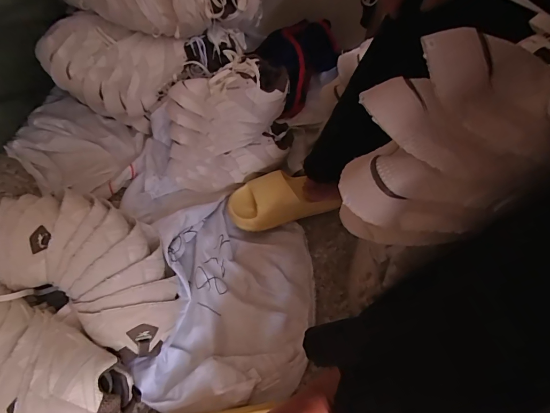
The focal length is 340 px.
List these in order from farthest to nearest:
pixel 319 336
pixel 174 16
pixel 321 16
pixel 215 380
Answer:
pixel 321 16
pixel 174 16
pixel 215 380
pixel 319 336

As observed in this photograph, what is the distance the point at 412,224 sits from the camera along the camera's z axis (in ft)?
1.045

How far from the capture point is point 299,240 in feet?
2.155

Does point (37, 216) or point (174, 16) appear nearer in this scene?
point (37, 216)

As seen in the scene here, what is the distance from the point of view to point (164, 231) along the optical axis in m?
0.593

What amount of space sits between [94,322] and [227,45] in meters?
0.644

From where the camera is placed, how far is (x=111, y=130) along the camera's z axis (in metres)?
0.816

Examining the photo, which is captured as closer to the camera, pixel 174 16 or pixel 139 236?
pixel 139 236

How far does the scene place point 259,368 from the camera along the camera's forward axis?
0.529 meters

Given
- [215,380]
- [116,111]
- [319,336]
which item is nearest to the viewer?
[319,336]

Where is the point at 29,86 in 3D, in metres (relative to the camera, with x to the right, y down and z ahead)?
(-0.621, -0.302, 0.830)

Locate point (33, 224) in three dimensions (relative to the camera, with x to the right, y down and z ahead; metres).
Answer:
(-0.378, 0.028, 0.515)

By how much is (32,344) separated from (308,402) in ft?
1.236

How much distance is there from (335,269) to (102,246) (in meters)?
0.408

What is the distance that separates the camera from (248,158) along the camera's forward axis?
680 millimetres

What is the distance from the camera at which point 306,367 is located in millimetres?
544

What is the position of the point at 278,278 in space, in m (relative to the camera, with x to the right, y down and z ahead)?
(0.006, 0.132, 0.622)

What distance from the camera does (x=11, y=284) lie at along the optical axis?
523 mm

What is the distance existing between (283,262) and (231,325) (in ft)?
0.489

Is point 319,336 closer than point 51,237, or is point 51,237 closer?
point 319,336

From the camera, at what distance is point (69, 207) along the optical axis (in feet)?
1.755

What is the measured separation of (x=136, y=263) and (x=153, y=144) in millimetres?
331

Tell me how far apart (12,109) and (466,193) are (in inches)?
39.38
